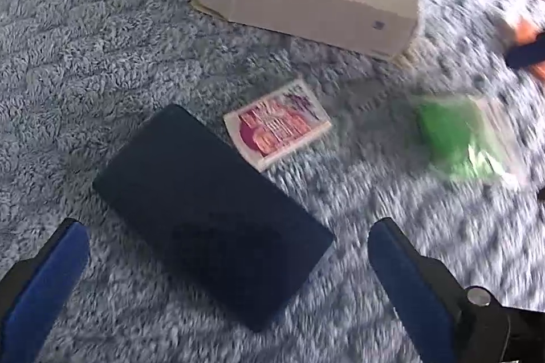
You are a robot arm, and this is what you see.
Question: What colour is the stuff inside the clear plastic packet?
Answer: It is bright green.

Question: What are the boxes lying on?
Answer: A fluffy grey rug or blanket

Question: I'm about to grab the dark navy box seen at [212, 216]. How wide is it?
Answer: 52 mm

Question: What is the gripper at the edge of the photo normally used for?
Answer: Grasping and picking up objects

